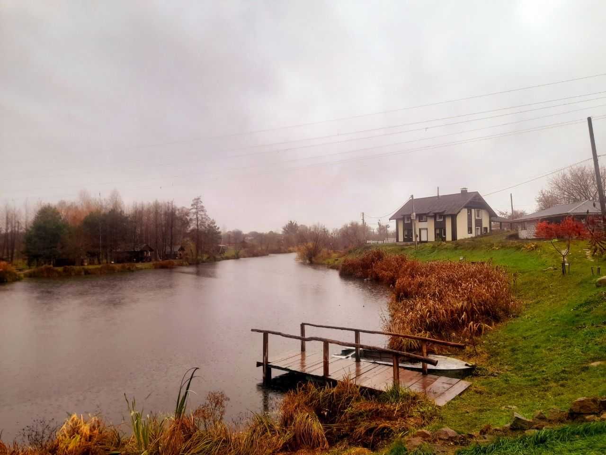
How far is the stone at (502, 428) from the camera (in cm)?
458.6
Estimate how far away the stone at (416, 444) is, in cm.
482.6
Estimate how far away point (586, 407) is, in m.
4.395
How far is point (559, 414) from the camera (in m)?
4.518
